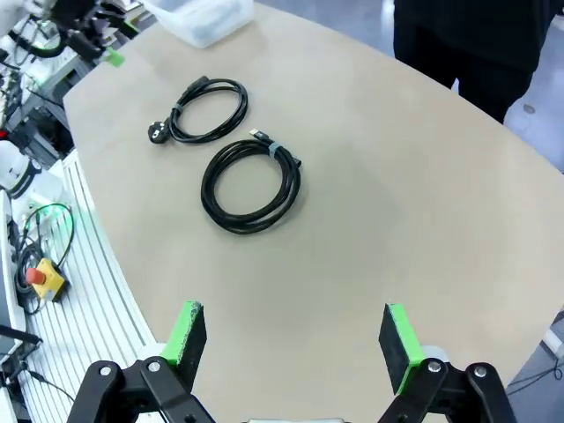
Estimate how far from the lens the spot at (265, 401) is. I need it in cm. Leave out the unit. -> 32.5
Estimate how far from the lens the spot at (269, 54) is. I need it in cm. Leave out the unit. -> 59.8
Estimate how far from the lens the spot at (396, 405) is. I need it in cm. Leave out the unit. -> 7.5
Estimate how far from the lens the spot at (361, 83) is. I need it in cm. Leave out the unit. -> 50.5
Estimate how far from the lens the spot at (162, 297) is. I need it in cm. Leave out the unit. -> 41.1
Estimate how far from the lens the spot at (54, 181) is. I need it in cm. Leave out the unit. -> 76.3
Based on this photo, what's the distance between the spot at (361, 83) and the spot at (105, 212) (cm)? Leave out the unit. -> 50.6
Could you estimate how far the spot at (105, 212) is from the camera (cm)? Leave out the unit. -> 50.9
